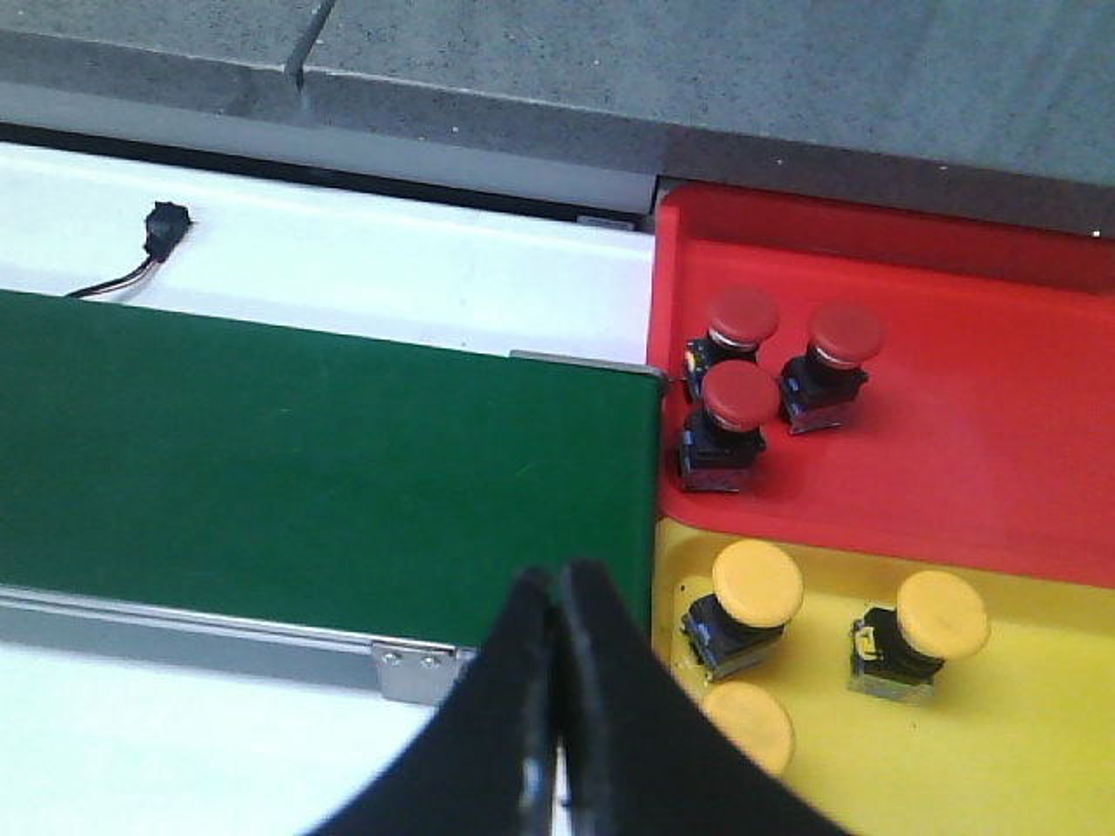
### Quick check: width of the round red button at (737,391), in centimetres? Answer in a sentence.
To fit around the round red button at (737,391), the fingers should spread 3.6 centimetres.

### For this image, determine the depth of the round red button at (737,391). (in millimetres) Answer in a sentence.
Along the camera's viewing axis, the round red button at (737,391) is 407 millimetres out.

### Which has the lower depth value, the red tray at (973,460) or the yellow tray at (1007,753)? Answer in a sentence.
Looking at the red tray at (973,460) and the yellow tray at (1007,753), the camera sits closer to the yellow tray.

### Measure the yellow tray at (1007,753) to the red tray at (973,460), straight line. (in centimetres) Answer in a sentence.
The Euclidean distance from the yellow tray at (1007,753) to the red tray at (973,460) measures 15.8 centimetres.

